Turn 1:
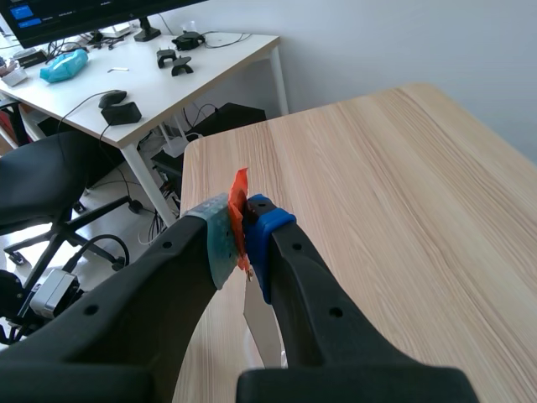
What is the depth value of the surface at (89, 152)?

approx. 140 centimeters

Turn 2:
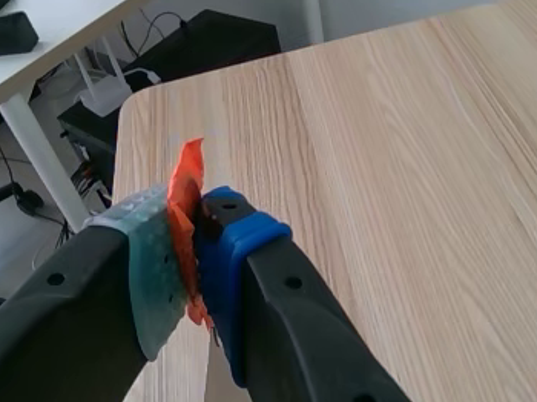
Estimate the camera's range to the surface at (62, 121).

approx. 117 centimeters

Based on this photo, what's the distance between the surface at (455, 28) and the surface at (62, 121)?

approx. 80 centimeters

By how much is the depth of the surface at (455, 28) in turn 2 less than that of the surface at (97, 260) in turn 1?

89 centimeters

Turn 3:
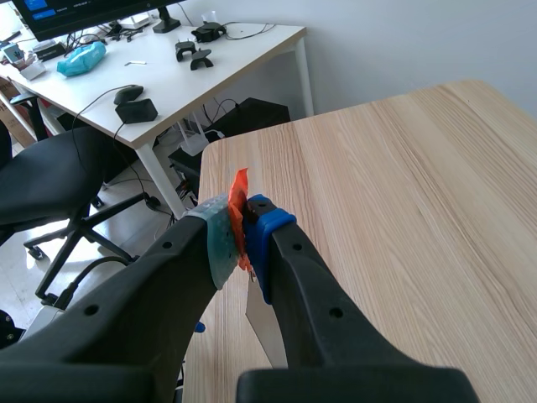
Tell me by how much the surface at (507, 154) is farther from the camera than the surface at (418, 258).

approx. 9 centimeters

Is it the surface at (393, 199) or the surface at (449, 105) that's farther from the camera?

the surface at (449, 105)

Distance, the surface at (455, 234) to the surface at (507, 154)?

approx. 19 centimeters

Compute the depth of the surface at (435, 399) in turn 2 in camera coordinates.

approx. 39 centimeters

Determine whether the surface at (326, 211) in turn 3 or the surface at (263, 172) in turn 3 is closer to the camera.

the surface at (326, 211) in turn 3

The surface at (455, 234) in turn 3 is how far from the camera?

approx. 43 centimeters

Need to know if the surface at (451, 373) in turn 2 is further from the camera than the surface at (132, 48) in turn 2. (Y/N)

N

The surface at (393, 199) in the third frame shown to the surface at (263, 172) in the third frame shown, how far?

approx. 24 centimeters

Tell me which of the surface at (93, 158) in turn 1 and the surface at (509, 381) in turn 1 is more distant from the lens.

the surface at (93, 158) in turn 1

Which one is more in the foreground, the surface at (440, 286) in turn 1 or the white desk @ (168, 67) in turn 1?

the surface at (440, 286) in turn 1

